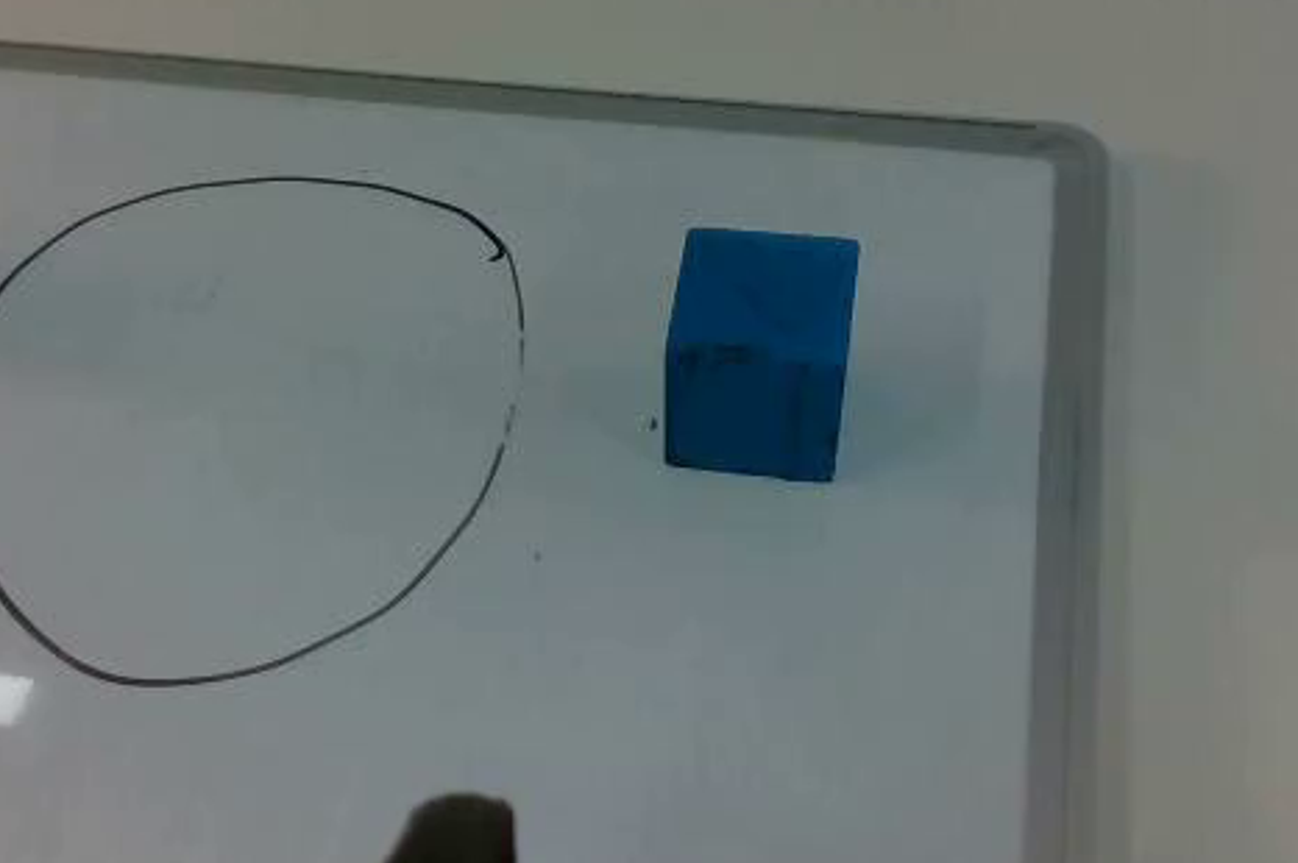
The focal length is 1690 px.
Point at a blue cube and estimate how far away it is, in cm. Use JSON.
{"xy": [761, 313], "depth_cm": 45.0}
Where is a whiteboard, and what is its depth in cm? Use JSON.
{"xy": [761, 708], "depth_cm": 43.0}
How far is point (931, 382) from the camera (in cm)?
50.0
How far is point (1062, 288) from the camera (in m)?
0.52
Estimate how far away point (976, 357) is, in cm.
50.6
